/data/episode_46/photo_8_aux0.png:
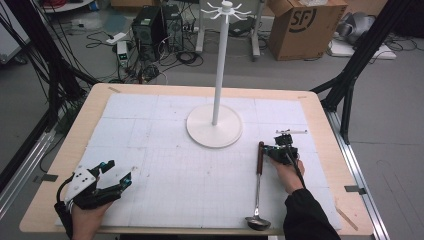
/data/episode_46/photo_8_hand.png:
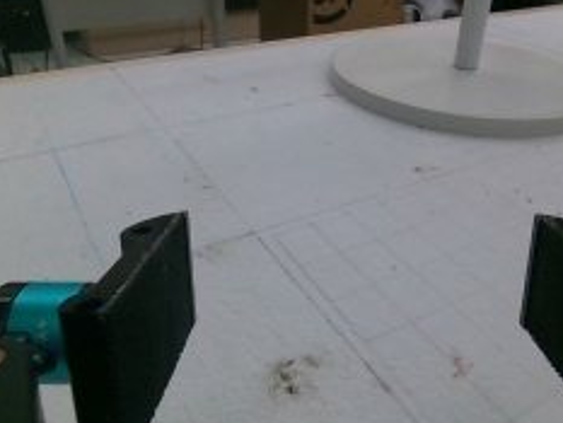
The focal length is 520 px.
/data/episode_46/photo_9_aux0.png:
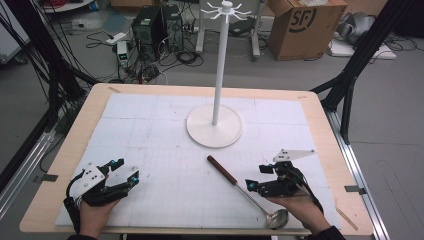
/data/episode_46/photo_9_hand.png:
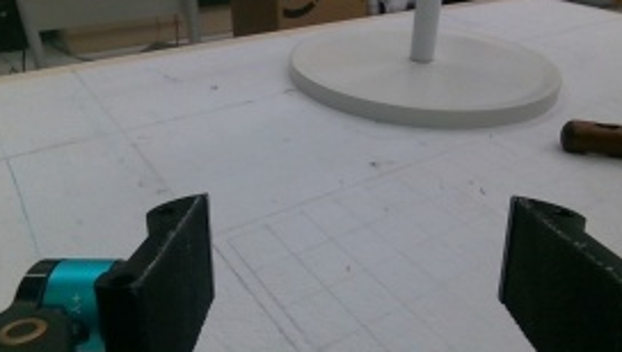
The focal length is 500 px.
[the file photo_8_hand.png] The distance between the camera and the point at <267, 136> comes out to 31.9 centimetres.
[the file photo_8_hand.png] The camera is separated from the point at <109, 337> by 7.0 centimetres.
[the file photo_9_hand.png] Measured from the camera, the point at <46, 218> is 22.7 centimetres away.
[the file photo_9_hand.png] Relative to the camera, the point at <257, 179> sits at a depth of 25.9 centimetres.
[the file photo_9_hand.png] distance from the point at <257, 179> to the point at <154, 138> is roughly 8.0 centimetres
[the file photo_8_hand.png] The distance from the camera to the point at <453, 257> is 21.8 centimetres.
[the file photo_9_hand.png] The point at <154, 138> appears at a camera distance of 29.8 centimetres.
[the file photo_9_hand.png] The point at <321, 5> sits 190.9 centimetres from the camera.
